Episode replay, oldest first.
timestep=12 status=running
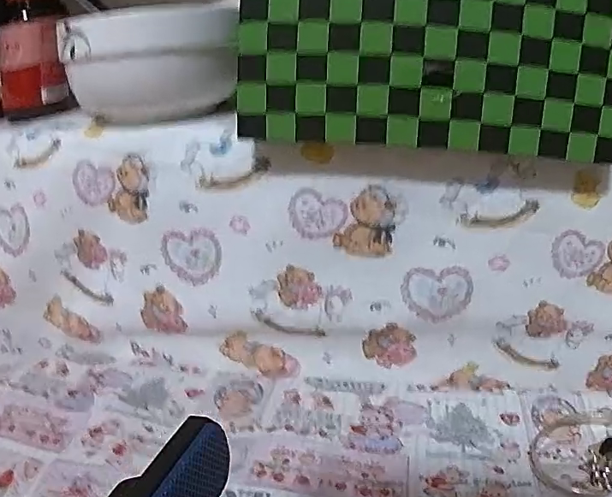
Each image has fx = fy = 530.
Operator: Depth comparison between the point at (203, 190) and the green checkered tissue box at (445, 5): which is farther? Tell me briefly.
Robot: The point at (203, 190) lies farther out.
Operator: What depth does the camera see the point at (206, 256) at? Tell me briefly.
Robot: Close to 27.8 cm.
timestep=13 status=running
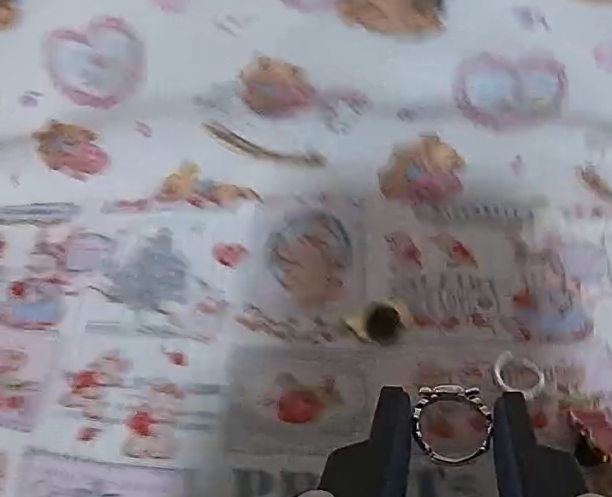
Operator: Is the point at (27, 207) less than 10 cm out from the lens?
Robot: No
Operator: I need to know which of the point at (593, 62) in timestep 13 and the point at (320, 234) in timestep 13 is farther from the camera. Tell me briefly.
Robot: The point at (320, 234) in timestep 13 is farther.
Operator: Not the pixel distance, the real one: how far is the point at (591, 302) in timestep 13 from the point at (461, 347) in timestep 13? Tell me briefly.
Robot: That's roughly 5.0 cm.
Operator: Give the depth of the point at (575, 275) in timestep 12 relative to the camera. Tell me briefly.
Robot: Looks like 24.1 cm.
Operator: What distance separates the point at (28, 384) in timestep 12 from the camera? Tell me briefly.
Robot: That's 29.1 cm.
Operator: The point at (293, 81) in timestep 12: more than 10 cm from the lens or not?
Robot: Yes
